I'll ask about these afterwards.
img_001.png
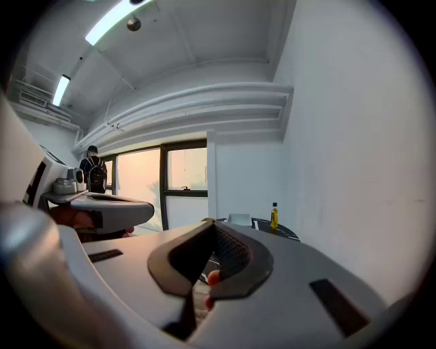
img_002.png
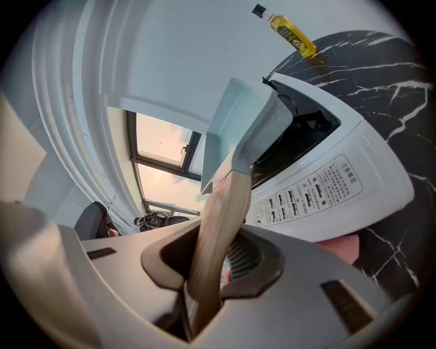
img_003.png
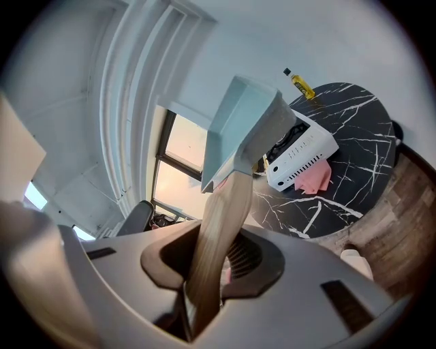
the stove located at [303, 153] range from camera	0.26 metres.
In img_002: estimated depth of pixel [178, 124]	0.79 metres.
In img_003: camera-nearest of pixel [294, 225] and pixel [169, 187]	Pixel [294, 225].
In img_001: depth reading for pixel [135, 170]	1.99 metres.
